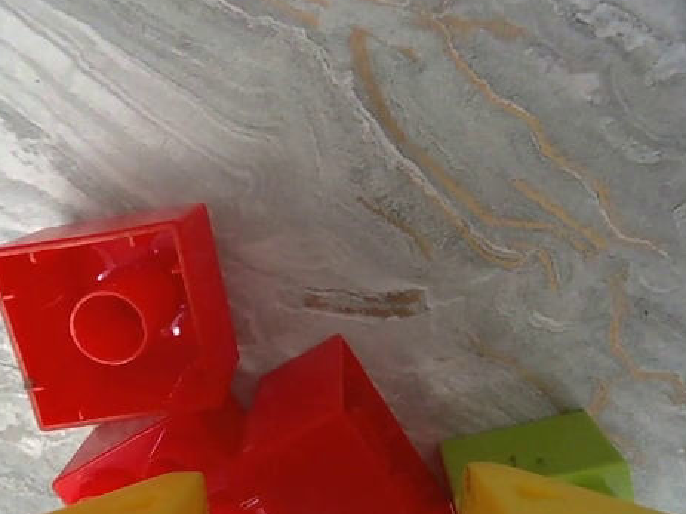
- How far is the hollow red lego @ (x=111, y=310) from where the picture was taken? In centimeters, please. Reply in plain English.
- The camera is separated from the hollow red lego @ (x=111, y=310) by 9.1 cm.
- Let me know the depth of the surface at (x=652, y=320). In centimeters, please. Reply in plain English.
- From the viewpoint of this photo, the surface at (x=652, y=320) is 11.5 cm away.
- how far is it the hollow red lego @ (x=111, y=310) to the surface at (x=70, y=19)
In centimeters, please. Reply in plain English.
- The Euclidean distance from the hollow red lego @ (x=111, y=310) to the surface at (x=70, y=19) measures 5.3 cm.
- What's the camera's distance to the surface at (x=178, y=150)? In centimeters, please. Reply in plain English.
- In camera coordinates, the surface at (x=178, y=150) has a depth of 10.7 cm.
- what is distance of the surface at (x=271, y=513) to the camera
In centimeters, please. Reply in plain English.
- The depth of the surface at (x=271, y=513) is 8.9 cm.
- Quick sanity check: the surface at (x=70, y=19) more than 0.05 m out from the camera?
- yes
